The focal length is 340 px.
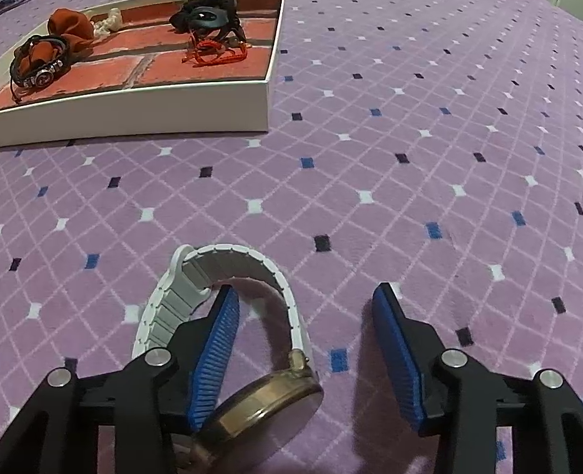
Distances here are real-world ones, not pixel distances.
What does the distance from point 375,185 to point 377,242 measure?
0.114 feet

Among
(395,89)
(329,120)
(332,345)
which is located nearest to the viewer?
(332,345)

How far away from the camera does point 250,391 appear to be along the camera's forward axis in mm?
78

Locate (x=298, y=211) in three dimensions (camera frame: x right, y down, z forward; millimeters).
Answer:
(3, -11, 156)

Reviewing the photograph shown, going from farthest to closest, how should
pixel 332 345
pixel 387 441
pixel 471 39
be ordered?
pixel 471 39 > pixel 332 345 > pixel 387 441

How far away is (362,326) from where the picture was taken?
12.4 cm

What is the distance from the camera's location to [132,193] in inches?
6.45

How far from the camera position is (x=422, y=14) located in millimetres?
335

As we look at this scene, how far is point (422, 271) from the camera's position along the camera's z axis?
13.7 centimetres

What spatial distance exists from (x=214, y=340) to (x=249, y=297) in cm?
3.8

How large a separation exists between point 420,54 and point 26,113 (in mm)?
326

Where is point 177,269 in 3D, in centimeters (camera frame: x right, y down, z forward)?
(-3.9, 1.2, 11.5)

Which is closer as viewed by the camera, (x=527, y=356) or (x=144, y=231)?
(x=527, y=356)

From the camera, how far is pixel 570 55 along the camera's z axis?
0.308 m

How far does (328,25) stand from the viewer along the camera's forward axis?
30.1cm

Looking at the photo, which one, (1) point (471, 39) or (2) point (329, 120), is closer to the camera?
(2) point (329, 120)

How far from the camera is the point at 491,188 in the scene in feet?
0.541

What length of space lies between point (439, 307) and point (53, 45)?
0.380m

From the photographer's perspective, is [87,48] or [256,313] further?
[87,48]

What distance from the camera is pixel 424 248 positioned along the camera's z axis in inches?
5.68

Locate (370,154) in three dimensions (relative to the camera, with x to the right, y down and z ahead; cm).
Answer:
(4.4, -4.5, 18.1)

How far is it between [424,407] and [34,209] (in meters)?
0.207

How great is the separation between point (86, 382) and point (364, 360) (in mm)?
91
